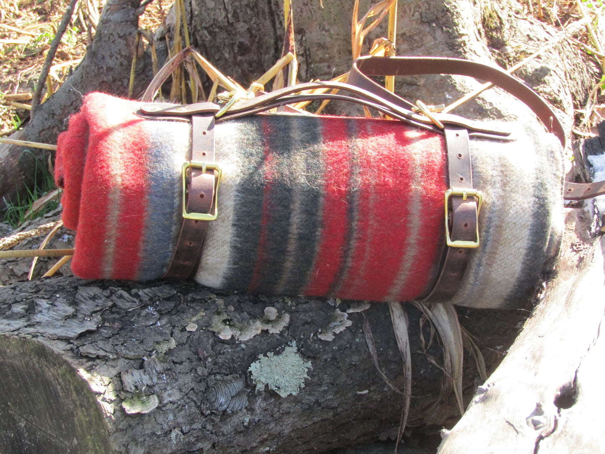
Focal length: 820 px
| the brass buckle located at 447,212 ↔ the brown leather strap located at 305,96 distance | 18.4 centimeters |
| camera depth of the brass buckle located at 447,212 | 79.2 centimeters |
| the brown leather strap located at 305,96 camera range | 82.8 centimeters |
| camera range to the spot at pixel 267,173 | 78.7 centimeters |
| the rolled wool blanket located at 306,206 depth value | 79.0 centimeters |
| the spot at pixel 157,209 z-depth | 77.6 centimeters |
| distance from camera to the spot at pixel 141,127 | 78.8 centimeters |
